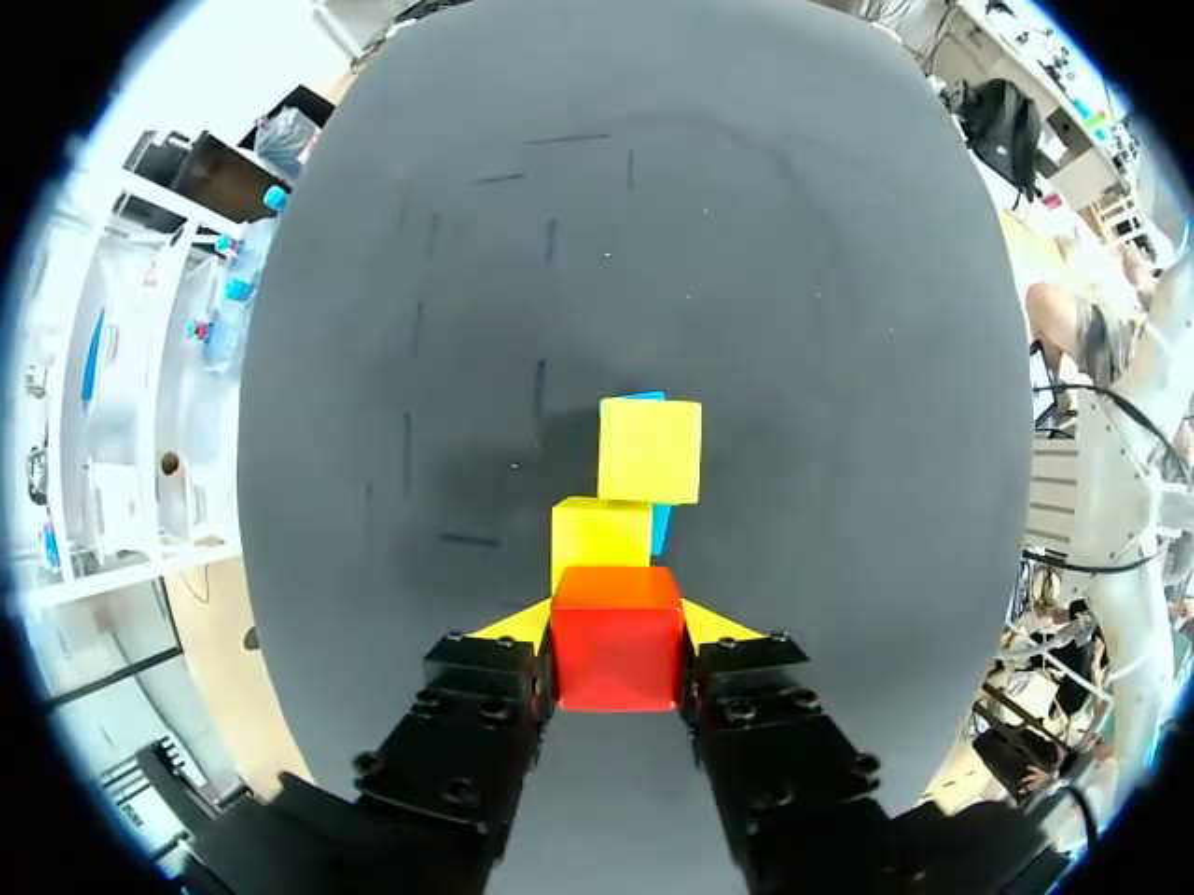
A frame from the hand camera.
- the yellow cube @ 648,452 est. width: 0.030 m
